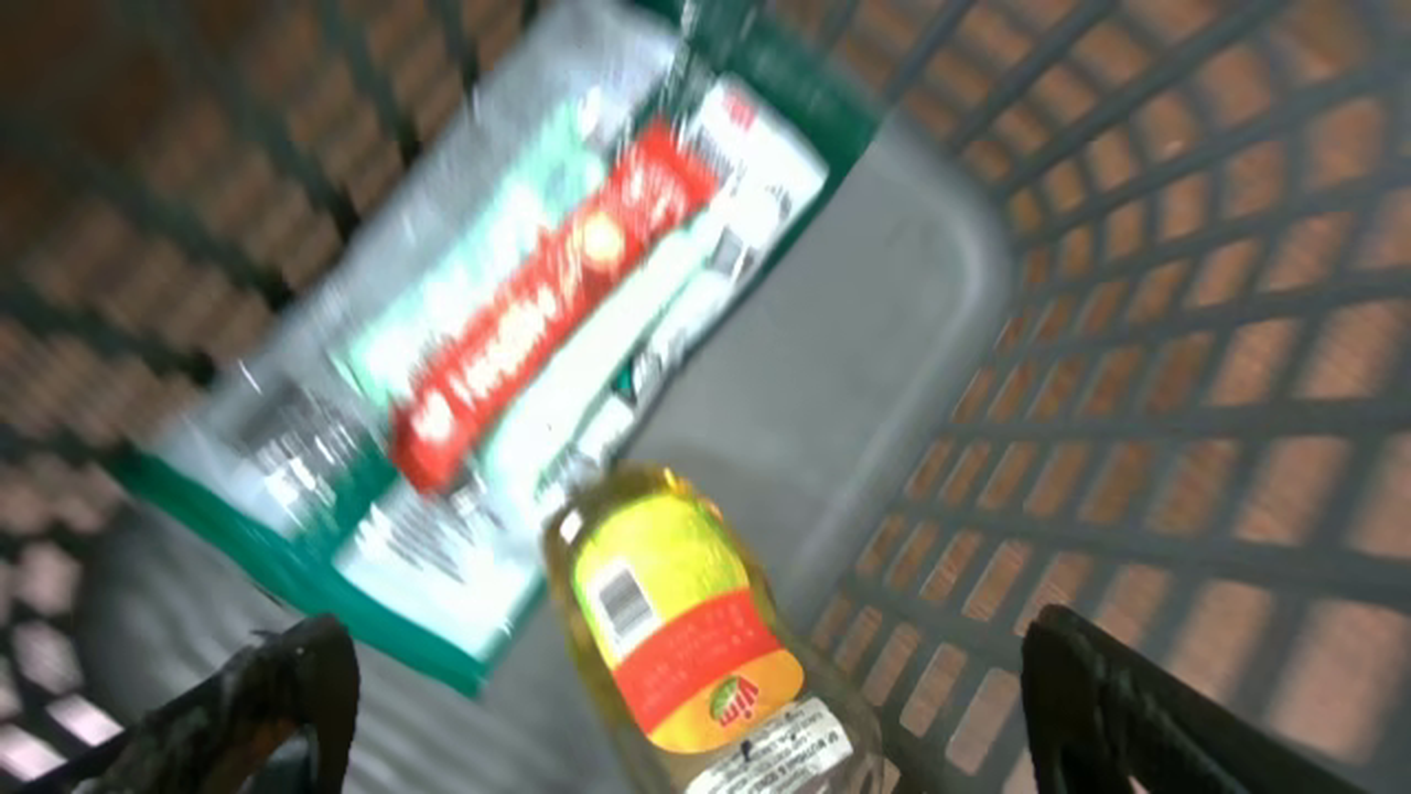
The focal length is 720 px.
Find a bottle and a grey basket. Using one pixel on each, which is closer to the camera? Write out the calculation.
Bottle: at (737, 717), depth ≈ 16.6 cm
Grey basket: at (1134, 464), depth ≈ 18.9 cm
Depths: 16.6 < 18.9
Closer: bottle
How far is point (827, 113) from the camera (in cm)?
30.5
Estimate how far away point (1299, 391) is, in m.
0.161
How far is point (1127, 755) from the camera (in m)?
0.072
